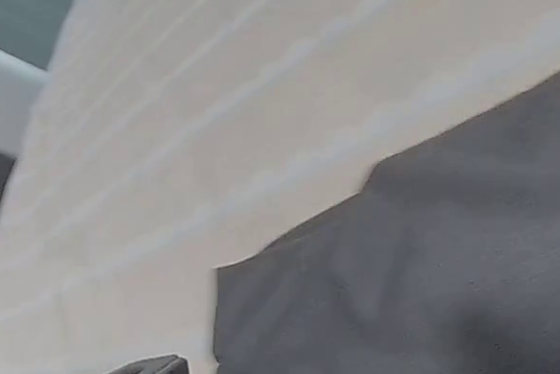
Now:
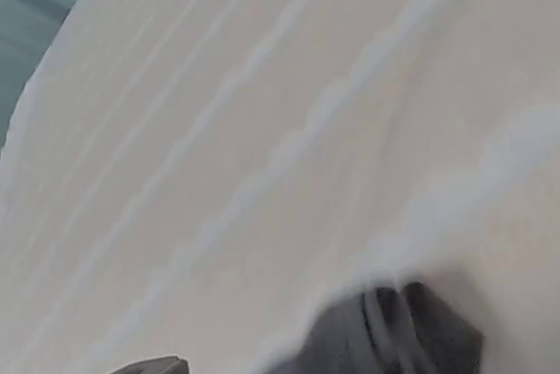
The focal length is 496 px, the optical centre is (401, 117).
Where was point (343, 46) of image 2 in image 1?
out of view
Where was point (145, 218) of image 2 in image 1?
out of view
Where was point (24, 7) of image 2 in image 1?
out of view
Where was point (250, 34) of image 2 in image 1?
out of view
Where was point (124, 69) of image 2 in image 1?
out of view
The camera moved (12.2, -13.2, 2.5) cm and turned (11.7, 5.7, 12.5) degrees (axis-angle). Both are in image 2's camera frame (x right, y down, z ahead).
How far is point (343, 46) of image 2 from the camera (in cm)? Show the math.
Match in image 1: out of view, so can't triangulate
Estimated depth ≈ 20.7 cm
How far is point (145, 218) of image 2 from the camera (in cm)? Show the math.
Match in image 1: out of view, so can't triangulate
Estimated depth ≈ 27.5 cm
